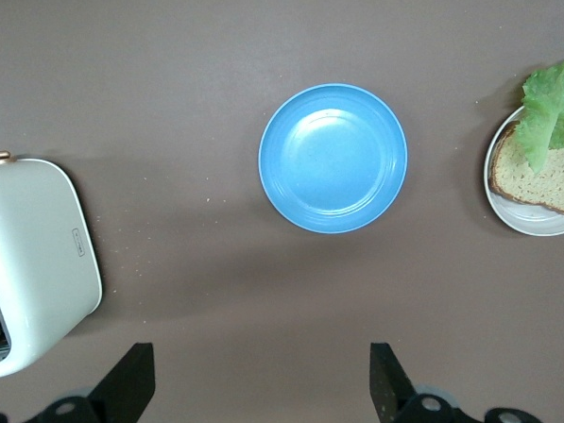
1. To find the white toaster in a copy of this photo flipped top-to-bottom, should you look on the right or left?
left
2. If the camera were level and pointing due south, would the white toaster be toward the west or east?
east
